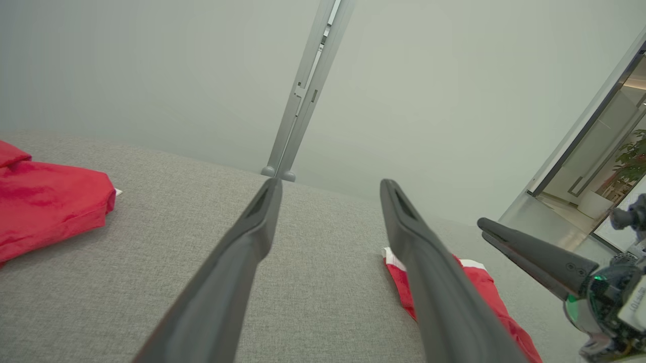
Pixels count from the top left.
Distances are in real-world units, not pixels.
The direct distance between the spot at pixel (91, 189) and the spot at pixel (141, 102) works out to four hundred eighty-nine millimetres.
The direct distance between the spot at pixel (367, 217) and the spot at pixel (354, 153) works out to three hundred sixty-five millimetres.
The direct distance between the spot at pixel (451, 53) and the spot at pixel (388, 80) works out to one hundred ninety-five millimetres.
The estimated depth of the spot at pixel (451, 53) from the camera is six hundred eighty-four millimetres.
